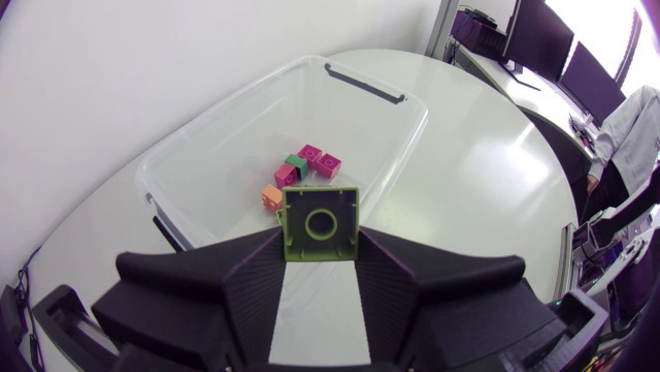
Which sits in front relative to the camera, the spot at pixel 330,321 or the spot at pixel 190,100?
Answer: That's the spot at pixel 330,321.
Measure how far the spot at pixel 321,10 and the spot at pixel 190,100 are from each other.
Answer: My estimate is 43.4 centimeters.
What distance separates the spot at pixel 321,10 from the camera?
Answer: I'd estimate 56.2 centimeters.
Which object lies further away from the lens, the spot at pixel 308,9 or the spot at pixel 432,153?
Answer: The spot at pixel 308,9 is the more distant one.
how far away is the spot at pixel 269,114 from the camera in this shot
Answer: About 29.5 centimeters.
